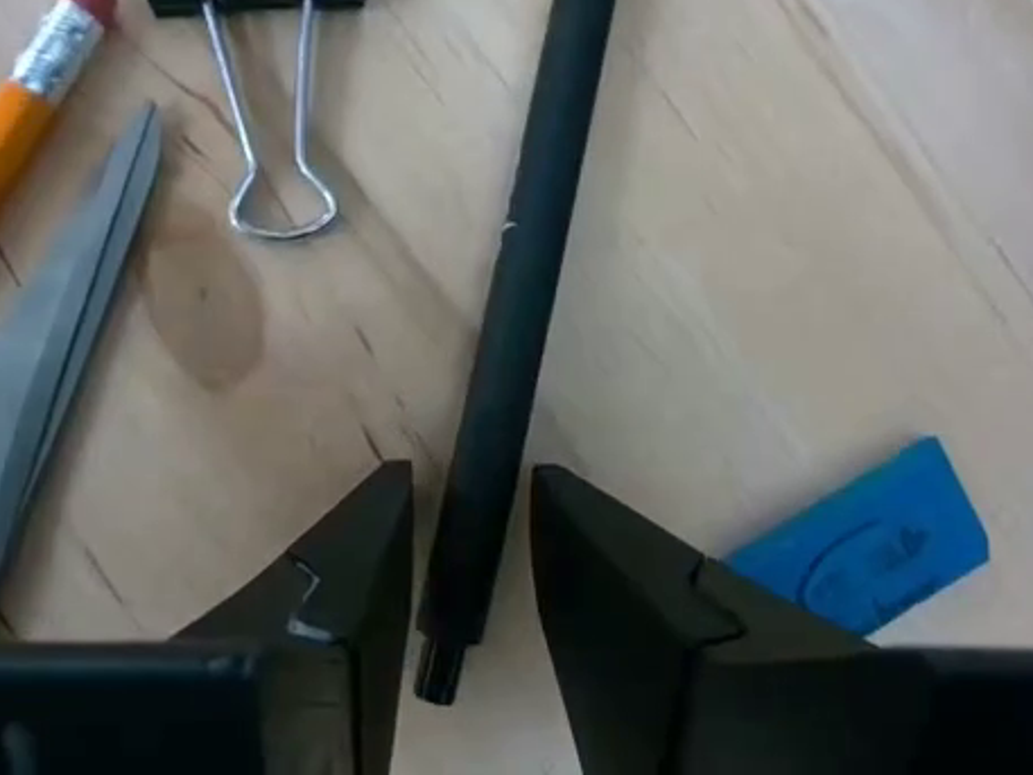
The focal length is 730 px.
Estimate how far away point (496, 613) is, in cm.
10.9
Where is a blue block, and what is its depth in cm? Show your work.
Location: (887, 541)
Endpoints: (829, 497), (900, 613)
Span in the image = √((900 - 829)² + (613 - 497)²) = 136 px
Actual span ≈ 2.1 cm
Depth = focal length × actual span / span in the image = 730 × 2.1 / 136 = 11.3 cm
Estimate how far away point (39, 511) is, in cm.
10.1
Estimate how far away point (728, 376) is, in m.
0.116
